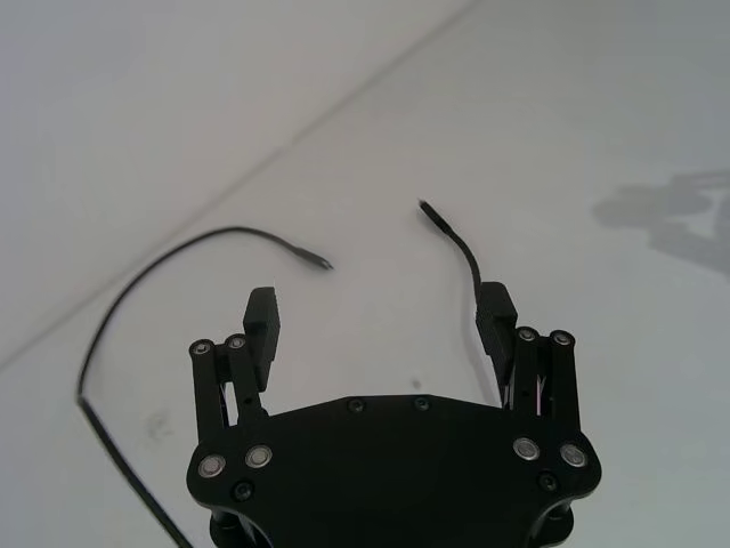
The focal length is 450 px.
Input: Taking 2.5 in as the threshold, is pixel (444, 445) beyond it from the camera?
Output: Yes.
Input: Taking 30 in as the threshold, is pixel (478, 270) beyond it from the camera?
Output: No.
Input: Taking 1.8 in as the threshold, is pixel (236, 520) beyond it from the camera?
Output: Yes.
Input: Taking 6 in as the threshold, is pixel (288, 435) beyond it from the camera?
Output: No.
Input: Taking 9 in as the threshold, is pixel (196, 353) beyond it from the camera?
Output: No.
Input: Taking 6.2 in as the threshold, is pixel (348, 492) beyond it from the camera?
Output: No.
